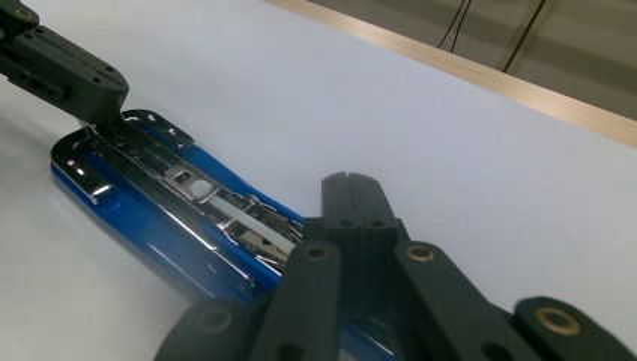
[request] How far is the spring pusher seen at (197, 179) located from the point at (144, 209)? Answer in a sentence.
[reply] Going straight from the spring pusher seen at (197, 179) to the point at (144, 209) covers 2.9 cm.
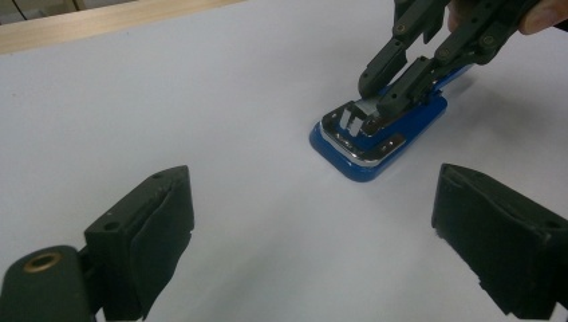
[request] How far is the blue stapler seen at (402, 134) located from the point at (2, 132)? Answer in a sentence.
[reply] Going straight from the blue stapler seen at (402, 134) to the point at (2, 132) covers 27.7 cm.
